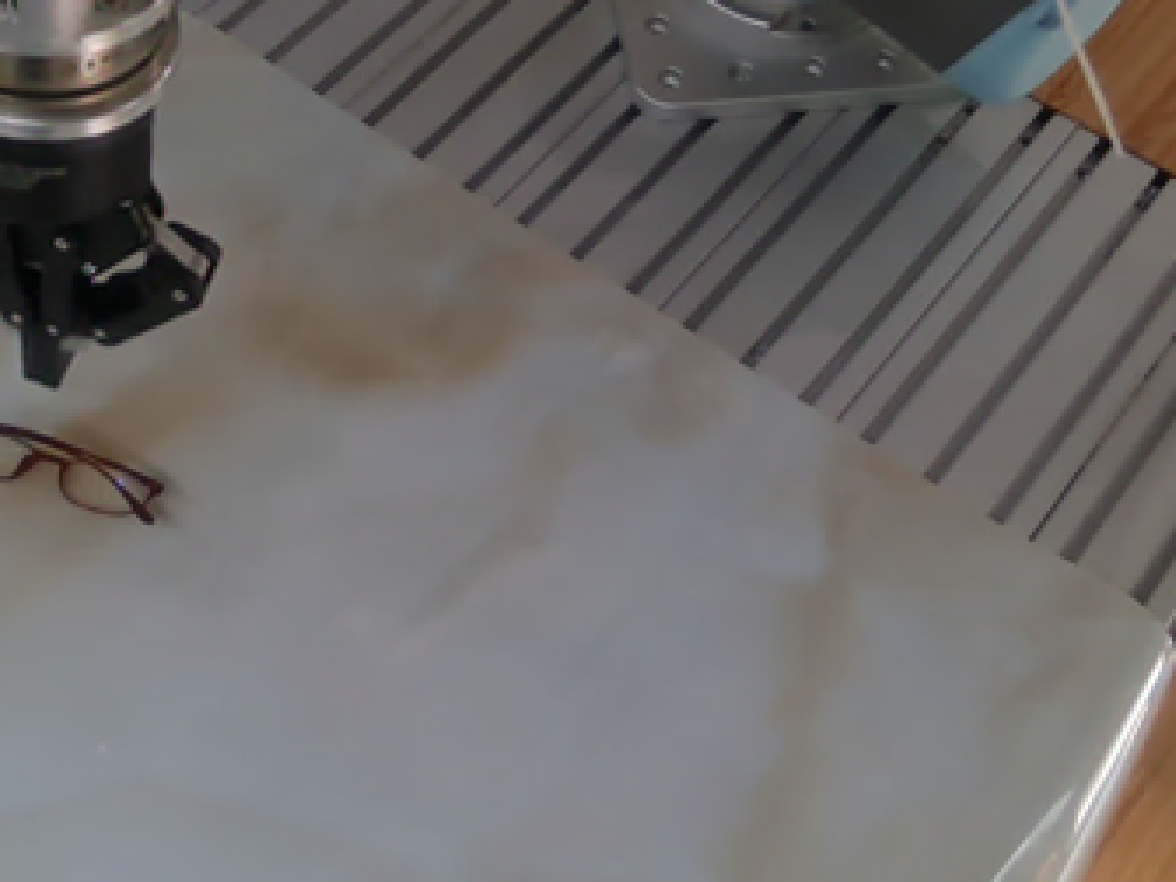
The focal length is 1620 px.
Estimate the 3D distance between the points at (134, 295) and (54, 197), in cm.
7.5
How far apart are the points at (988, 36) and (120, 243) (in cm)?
52.9
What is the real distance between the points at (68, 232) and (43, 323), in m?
0.077
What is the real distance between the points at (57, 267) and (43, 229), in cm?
1.5
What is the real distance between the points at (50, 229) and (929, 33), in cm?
55.0
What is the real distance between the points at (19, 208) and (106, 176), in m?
0.030
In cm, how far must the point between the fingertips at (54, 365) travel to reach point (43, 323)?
3.1
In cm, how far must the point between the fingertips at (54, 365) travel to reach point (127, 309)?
7.7
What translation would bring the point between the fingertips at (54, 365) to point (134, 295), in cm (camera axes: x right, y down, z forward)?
4.5, -2.1, -6.4
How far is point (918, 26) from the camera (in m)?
0.901
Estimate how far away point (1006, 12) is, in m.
0.859
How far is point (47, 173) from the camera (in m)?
0.511
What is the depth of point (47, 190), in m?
0.517
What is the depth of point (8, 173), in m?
0.510
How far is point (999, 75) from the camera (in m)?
0.877
